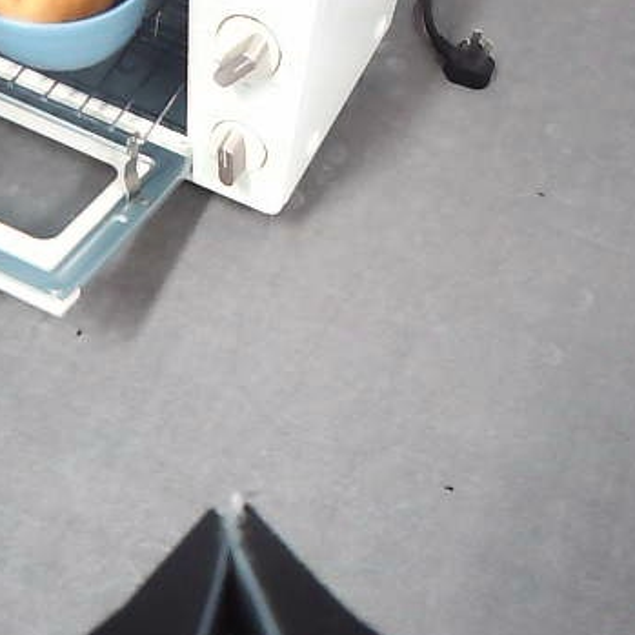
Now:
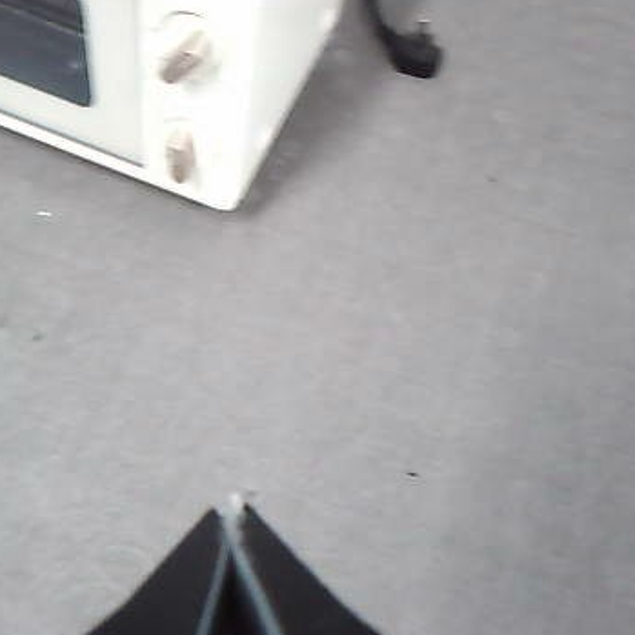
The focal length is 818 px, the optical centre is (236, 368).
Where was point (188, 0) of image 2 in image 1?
[246, 4]
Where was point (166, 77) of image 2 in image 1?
[220, 79]
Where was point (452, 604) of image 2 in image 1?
[484, 621]
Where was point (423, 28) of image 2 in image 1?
[476, 38]
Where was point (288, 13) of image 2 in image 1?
[346, 19]
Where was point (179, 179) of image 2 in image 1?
[227, 181]
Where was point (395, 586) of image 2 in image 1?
[427, 600]
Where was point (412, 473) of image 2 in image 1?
[448, 488]
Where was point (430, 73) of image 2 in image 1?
[482, 84]
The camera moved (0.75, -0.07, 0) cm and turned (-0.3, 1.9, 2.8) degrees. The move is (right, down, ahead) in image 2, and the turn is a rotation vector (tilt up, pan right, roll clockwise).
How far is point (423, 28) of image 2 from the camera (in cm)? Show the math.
Same point in image 1: (476, 38)
Lens distortion: small
With the camera's turn undone = (476, 38) rotated by (0.3, -1.9, -2.8) degrees = (431, 25)
Disparity in x = 431 - 423 = 8 px, too small to triangulate
Depth ≈ 65.3 cm
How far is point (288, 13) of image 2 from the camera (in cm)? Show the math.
Same point in image 1: (346, 19)
Lens distortion: small
With the camera's turn undone = (346, 19) rotated by (0.3, -1.9, -2.8) degrees = (301, 11)
Disparity in x = 301 - 288 = 13 px
Pixels from centre = 301 - 236 = 65 px
Depth = (focal length * move right - pixels from centre * move ahead) / disparity = (818 * 0.75 - 65 * 0) / 13 = (613.5 - 0) / 13 = 613.5 / 13 = 47.2 cm
